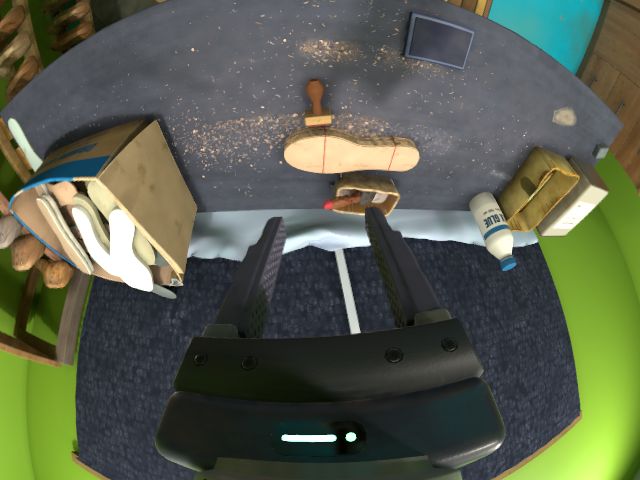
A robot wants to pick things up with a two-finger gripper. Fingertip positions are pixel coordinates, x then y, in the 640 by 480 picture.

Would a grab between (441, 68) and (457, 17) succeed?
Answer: Yes

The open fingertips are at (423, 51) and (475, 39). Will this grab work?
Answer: No

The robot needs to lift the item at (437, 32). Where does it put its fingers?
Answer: [[433, 68], [446, 12]]

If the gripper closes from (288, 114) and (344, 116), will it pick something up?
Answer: Yes

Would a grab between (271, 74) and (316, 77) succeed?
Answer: No

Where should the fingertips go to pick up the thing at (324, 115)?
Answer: [[301, 98], [328, 100]]

